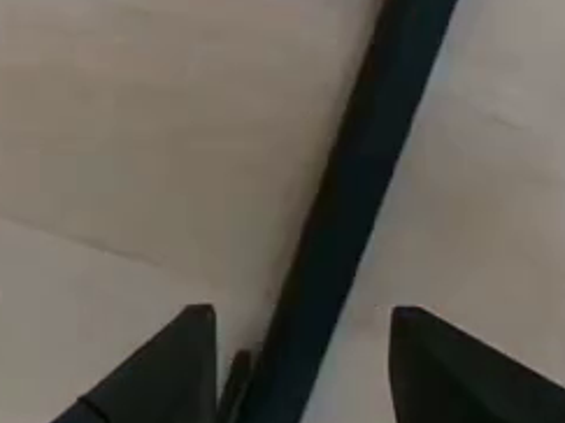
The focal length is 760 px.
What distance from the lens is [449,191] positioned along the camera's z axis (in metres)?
0.12

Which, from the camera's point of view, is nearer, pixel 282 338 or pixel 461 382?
pixel 461 382

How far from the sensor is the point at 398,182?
0.395 feet

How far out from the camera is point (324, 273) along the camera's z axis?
118 mm

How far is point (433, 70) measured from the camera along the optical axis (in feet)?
0.38

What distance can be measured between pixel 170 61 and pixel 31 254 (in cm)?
3.8

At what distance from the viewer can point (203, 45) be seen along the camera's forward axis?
0.371 feet

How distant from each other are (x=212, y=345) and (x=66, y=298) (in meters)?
0.04

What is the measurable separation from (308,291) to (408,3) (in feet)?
0.15

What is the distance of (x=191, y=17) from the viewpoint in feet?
0.37

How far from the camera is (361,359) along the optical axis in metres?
0.13

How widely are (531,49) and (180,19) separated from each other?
0.05 metres

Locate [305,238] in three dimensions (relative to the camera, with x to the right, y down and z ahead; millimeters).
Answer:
(3, 4, 119)

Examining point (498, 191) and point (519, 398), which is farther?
point (498, 191)

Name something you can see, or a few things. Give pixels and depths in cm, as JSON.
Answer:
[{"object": "slim matte black pen", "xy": [363, 166], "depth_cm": 11.5}]

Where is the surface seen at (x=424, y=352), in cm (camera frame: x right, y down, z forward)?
(1.7, 1.7, 9.1)

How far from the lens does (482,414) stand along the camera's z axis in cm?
7.6
